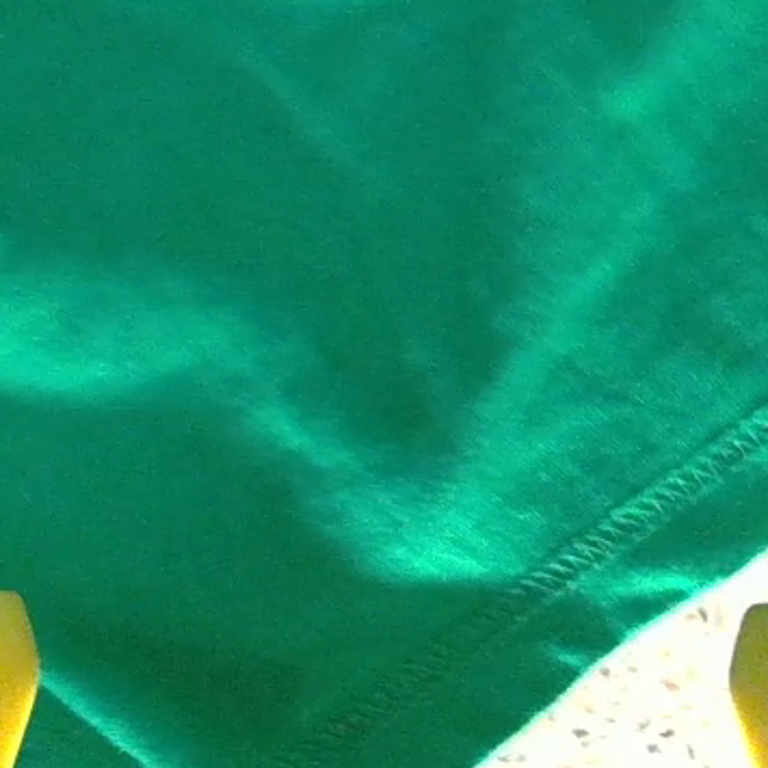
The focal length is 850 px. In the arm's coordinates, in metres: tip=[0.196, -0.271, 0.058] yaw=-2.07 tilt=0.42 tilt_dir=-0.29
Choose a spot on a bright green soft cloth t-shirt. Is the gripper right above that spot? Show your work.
Bright green soft cloth t-shirt: pixel (336, 256)
Spot straight below the gripper: (405, 532)
Gap right in the image ≈ -0.011 m
Gap up in the image ≈ 0.044 m
Image right, in the arm's axes = (cos(yaw), sin(yaw)) = (cos(-2.07), sin(-2.07)) = (-0.479, -0.878)
Image up, in the arm's axes = (-sin(yaw), cos(yaw)) = (0.878, -0.479)
Move = gap right · image right + gap up · image up = -0.011 · (-0.479, -0.878) + 0.044 · (0.878, -0.479) = (0.044, -0.011) m
New position = tip + move = (0.196, -0.271) + (0.044, -0.011) = (0.240, -0.282) m
Distance to move = √(0.044² + (-0.011)²) = 0.045 m
Lined up (within 0.02 m)? 0.045 ≥ 0.02, so no
